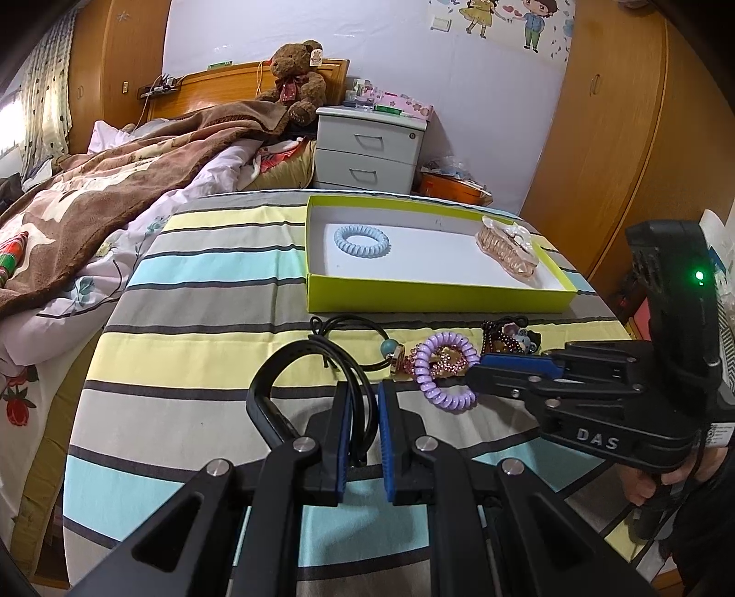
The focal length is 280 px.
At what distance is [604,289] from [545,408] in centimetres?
89.6

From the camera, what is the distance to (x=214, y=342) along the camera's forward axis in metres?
0.17

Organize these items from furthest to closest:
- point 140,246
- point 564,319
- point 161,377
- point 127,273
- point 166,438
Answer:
1. point 140,246
2. point 127,273
3. point 564,319
4. point 161,377
5. point 166,438

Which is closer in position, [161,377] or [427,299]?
[161,377]

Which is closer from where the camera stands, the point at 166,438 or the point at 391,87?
the point at 166,438

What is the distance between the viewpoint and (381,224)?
12.60 inches

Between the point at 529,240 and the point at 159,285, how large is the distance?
0.39 meters

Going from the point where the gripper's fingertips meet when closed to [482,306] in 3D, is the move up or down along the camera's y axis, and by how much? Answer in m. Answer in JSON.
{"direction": "up", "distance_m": 0.043}

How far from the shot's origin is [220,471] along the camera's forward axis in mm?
63

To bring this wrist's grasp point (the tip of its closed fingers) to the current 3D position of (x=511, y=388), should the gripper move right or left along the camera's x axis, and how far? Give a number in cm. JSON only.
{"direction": "right", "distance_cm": 8.3}

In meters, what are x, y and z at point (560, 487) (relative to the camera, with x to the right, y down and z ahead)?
(0.132, 0.115, 0.129)

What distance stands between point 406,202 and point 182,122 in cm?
119.6

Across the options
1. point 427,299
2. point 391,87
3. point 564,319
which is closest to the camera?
point 427,299

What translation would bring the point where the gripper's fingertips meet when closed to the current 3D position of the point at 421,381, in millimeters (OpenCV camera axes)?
(37, 7, 41)

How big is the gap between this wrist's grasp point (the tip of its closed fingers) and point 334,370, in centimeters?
4.9

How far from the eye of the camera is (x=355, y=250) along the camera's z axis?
0.855 ft

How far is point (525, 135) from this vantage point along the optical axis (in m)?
1.04

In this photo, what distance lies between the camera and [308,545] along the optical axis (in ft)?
0.33

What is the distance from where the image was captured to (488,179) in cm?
126.4

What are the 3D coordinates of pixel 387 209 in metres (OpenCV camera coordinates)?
(0.028, -0.123, 0.310)

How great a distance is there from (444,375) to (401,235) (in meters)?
0.18

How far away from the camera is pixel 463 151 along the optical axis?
120.1cm

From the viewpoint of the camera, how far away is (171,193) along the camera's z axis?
45.3cm

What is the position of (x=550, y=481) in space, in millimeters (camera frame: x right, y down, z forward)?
(123, 109, 132)

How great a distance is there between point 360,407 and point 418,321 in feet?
0.39

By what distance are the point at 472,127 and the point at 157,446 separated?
1564mm

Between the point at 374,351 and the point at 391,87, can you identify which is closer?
the point at 374,351
